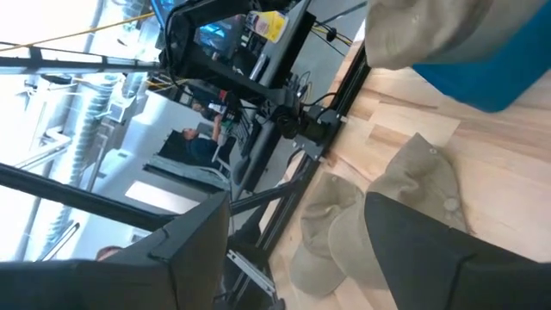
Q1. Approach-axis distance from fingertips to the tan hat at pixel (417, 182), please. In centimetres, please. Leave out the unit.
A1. 21.5

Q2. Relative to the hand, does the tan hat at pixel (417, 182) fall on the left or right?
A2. right

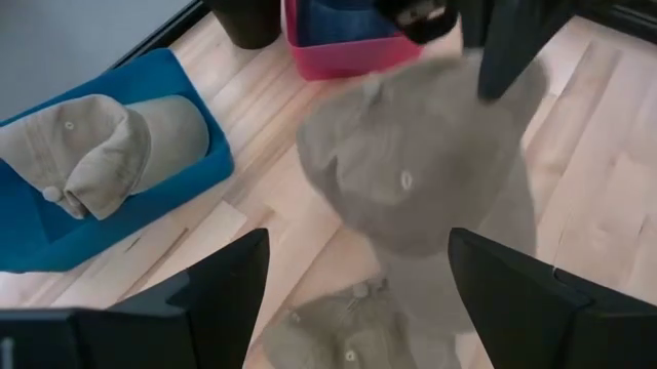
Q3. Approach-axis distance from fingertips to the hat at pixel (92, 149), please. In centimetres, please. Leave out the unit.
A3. 22.1

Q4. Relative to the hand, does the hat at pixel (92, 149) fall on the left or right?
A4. left

